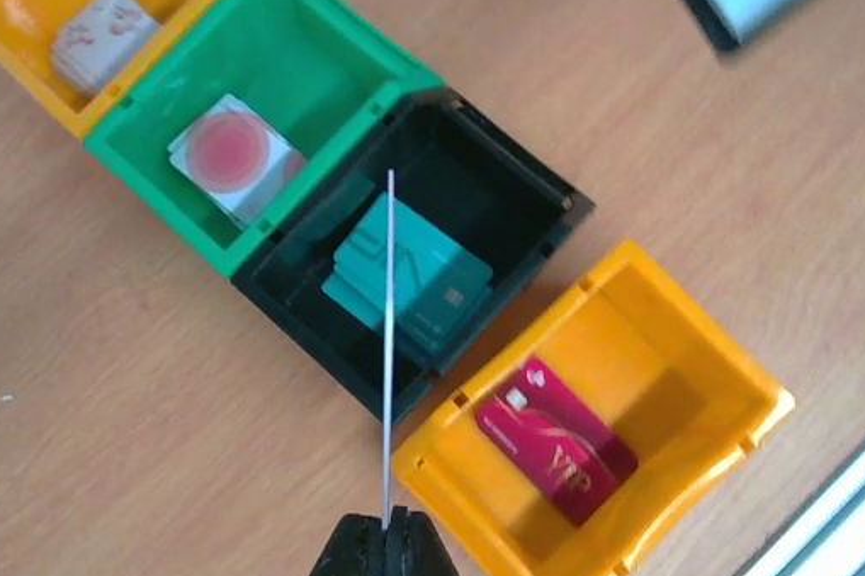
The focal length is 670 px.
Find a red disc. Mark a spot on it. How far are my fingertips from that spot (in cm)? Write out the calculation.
Where the fingertips would meet: at (383, 546), depth ≈ 9.5 cm
Red disc: at (231, 146), depth ≈ 41.4 cm
Ahead = object depth − fingertip depth = 41.4 − 9.5 = 31.9 cm
Right of the fingertips ≈ -9.2 cm
Down from the fingertips ≈ -13.6 cm
Total distance = √(ahead² + right² + down²) = √(31.9² + (-9.2)² + (-13.6)²) = 35.9 cm
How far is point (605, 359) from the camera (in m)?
0.41
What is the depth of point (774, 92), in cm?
43.2
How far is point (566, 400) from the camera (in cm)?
40.2
